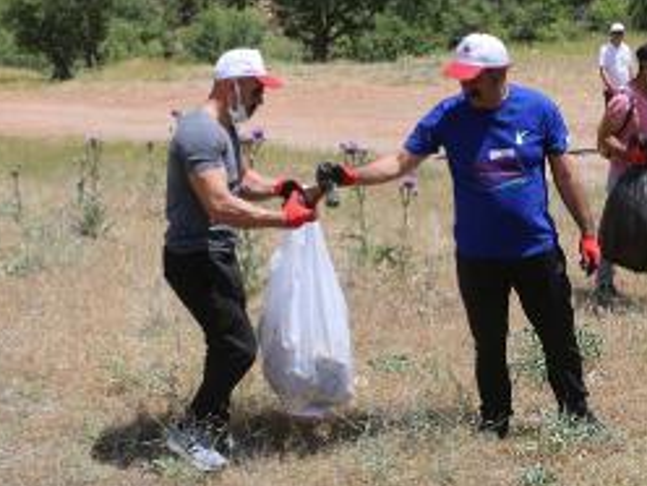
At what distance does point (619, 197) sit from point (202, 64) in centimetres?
2188

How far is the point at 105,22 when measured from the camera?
94.1 ft

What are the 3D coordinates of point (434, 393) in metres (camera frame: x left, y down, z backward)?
(-0.52, 0.70, -5.87)

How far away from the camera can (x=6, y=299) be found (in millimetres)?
7613

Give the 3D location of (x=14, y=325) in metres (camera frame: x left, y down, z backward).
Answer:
(1.79, 0.48, -7.01)

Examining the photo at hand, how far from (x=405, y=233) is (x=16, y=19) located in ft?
70.1

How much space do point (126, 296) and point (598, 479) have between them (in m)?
3.66

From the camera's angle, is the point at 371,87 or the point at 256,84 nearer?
the point at 256,84

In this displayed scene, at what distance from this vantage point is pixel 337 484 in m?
4.80

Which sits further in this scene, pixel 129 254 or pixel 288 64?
pixel 288 64

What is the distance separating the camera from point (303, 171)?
13466 mm

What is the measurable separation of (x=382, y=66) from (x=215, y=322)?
766 inches

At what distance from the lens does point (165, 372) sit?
20.3 feet

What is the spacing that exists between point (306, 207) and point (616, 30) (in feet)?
26.0

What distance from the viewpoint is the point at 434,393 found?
587cm

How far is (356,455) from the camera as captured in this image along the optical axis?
5.03 metres

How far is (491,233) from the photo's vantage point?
16.0 ft

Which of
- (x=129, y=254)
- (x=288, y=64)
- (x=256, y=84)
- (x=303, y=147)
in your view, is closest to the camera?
(x=256, y=84)

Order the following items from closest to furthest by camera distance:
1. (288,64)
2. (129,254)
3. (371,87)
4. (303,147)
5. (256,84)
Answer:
(256,84) → (129,254) → (303,147) → (371,87) → (288,64)

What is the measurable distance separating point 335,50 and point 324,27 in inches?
78.9

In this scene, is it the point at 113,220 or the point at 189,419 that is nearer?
the point at 189,419

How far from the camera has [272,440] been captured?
5316 millimetres

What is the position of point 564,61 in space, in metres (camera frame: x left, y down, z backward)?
(-4.44, -3.36, -22.69)
